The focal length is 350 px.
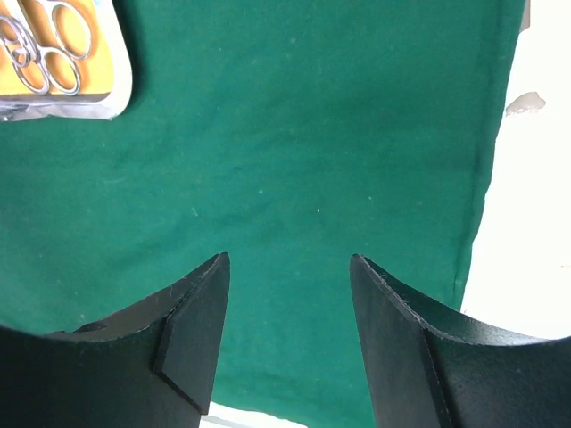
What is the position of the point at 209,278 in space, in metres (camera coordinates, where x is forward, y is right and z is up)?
(0.113, -0.027, -0.019)

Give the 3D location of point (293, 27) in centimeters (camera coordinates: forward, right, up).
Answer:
(16.9, 0.1, 9.3)

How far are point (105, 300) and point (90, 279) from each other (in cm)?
2.7

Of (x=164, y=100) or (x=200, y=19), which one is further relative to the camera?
(x=164, y=100)

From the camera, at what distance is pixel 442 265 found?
0.700 ft

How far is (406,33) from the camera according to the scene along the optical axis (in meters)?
0.155

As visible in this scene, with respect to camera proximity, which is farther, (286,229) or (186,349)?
(286,229)

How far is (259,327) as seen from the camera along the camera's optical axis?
11.98 inches

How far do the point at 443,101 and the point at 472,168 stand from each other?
0.124 ft

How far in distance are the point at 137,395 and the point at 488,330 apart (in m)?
0.069

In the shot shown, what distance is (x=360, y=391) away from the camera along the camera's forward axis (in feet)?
1.011

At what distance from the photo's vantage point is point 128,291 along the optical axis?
33.9 cm

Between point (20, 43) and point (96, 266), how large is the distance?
0.195 m

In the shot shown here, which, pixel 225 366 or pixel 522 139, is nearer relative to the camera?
pixel 522 139

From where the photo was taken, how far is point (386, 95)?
0.172m

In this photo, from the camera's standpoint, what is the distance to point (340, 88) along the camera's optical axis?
177 millimetres

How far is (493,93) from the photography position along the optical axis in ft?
0.510
